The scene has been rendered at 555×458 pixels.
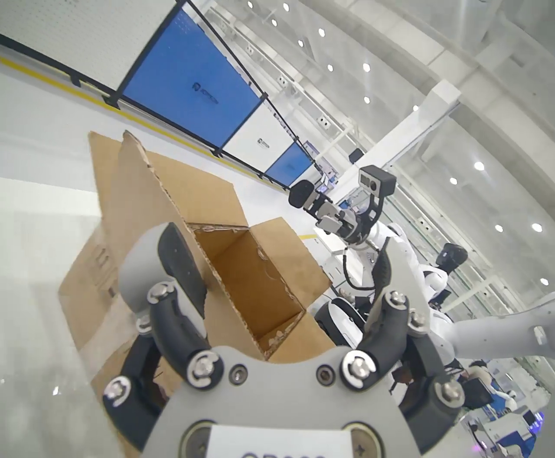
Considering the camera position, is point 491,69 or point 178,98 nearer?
point 178,98

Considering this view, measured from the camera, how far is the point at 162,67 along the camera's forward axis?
72.59 inches

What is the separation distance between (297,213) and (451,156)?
6.077m

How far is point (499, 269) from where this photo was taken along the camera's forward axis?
21.884 feet

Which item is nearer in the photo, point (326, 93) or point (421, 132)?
point (421, 132)

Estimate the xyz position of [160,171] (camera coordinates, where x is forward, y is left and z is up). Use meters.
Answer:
(0.328, 0.198, 0.093)

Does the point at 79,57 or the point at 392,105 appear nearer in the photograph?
the point at 79,57

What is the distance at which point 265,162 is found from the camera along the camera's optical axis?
410.7 centimetres

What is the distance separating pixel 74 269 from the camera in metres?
0.232

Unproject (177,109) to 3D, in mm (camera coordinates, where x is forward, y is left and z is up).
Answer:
(2260, 1185, 1348)

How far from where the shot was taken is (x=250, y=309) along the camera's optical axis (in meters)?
0.483

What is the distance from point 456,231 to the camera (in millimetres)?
7225

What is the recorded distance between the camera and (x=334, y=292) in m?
3.020

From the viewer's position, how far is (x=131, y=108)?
6.732ft

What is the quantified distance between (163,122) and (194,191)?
2.681m

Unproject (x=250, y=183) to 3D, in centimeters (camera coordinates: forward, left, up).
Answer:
(359.2, 55.8, 78.8)

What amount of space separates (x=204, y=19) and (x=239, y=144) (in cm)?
162.6

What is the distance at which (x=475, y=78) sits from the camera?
4985 millimetres

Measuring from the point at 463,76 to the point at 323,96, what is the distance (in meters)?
4.668

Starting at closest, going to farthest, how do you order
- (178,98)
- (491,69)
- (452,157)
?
(178,98) → (491,69) → (452,157)

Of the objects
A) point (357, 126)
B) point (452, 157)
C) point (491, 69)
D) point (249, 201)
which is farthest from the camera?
point (357, 126)

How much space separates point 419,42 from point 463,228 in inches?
240.68

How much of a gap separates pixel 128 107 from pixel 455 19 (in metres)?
7.327
